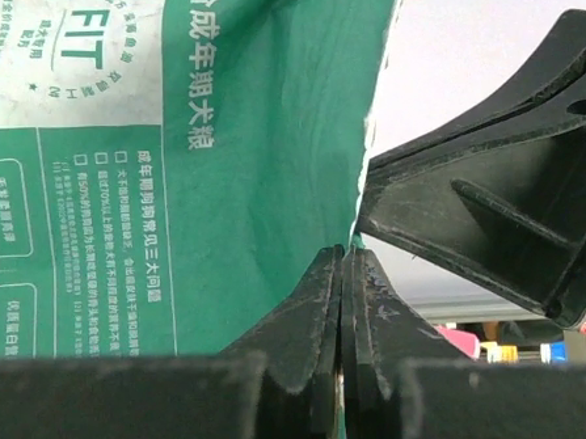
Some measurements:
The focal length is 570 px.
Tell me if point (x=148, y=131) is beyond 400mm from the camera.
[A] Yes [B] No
B
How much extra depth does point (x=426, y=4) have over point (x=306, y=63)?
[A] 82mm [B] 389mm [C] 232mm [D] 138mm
B
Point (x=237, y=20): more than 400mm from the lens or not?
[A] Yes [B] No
B
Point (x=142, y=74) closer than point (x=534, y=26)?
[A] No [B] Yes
B
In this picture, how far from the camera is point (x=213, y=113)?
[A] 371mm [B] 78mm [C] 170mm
C
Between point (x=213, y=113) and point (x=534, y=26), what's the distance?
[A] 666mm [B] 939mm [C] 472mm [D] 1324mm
C
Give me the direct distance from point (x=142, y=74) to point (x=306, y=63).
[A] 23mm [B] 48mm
B
